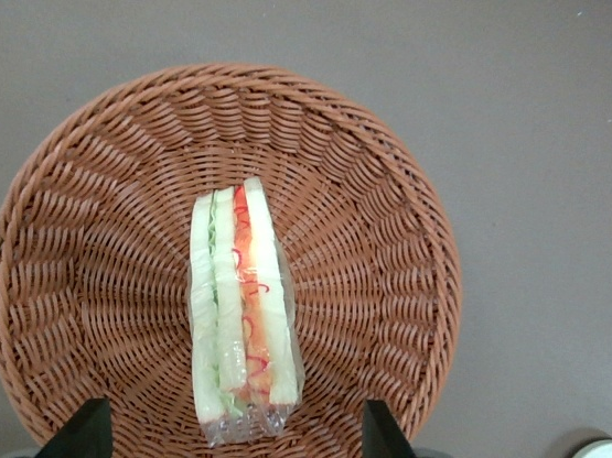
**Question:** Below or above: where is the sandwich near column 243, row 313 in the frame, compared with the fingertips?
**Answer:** Above

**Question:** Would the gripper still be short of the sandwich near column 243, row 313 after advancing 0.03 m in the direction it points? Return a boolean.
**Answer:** True

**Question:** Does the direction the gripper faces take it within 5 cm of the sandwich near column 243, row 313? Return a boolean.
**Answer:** True

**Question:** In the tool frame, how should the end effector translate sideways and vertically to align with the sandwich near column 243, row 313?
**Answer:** Left: 0.002 m and up: 0.023 m

